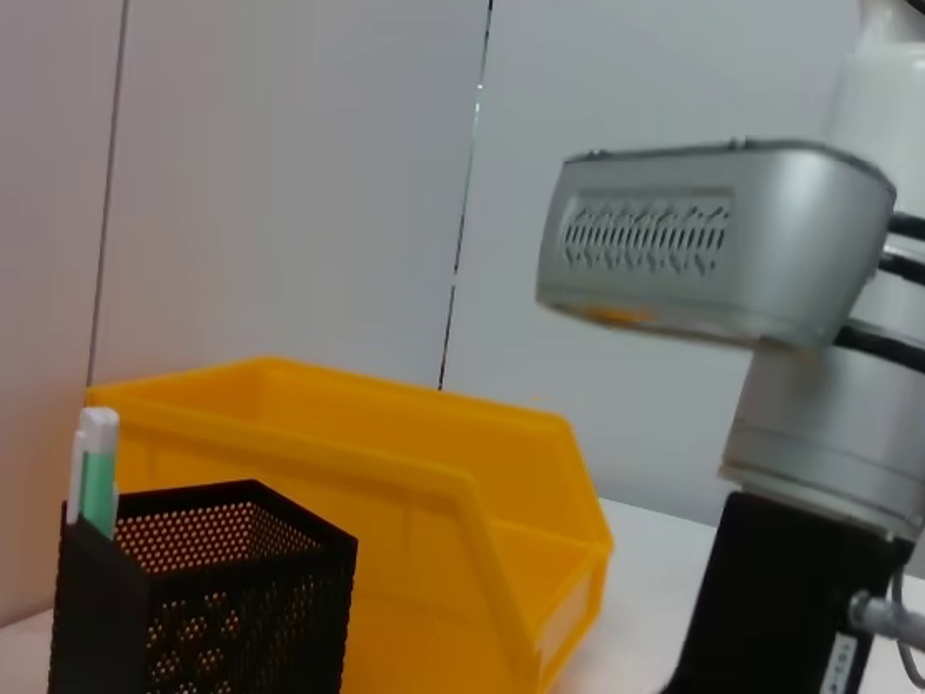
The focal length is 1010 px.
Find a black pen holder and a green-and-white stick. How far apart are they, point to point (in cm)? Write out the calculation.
Black pen holder: at (217, 594), depth ≈ 30.3 cm
Green-and-white stick: at (92, 470), depth ≈ 32.2 cm
Difference in the image plane ≈ 5.6 cm
Depth difference = 32.2 − 30.3 = 1.9 cm
Distance = √(difference in the image plane² + depth difference²) = √(5.6² + 1.9²) = 5.9 cm
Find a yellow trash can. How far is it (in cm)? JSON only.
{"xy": [418, 463], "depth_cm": 40.2}
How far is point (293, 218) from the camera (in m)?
0.64
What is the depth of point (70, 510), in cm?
33.1
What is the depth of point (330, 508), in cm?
41.9
